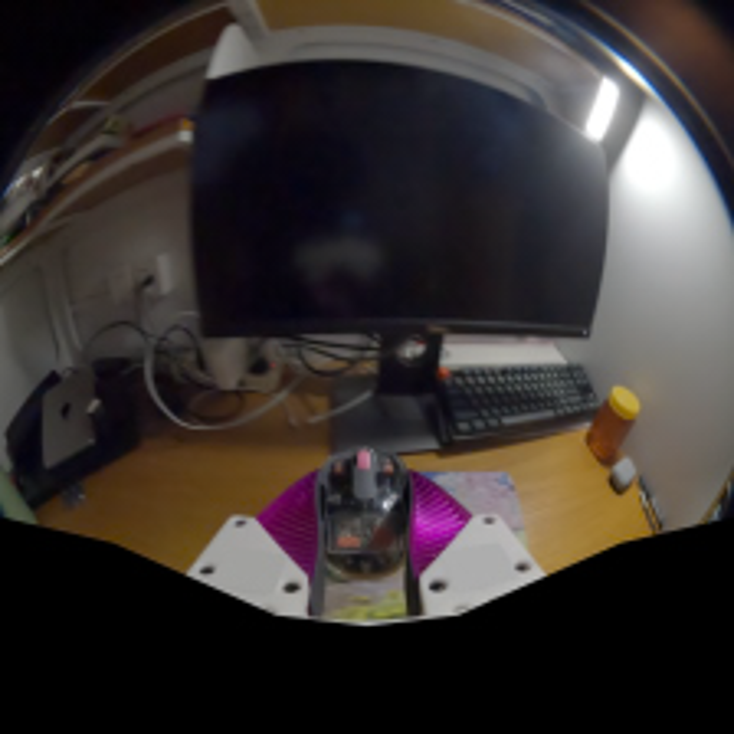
Estimate how far from the lens pixel (x=391, y=175) is. I need it in m. Answer: 0.236 m
Distance of pixel (x=257, y=424) from the lens, in m? Answer: 0.434 m
In this picture, how far from the camera is pixel (x=486, y=263), in m? Answer: 0.291 m
What's the depth to pixel (x=434, y=404), in m? Answer: 0.472 m
Along the viewing direction, how far away is pixel (x=316, y=165), in m? Answer: 0.223 m
What's the camera depth reading for pixel (x=244, y=237), in m? Answer: 0.249 m
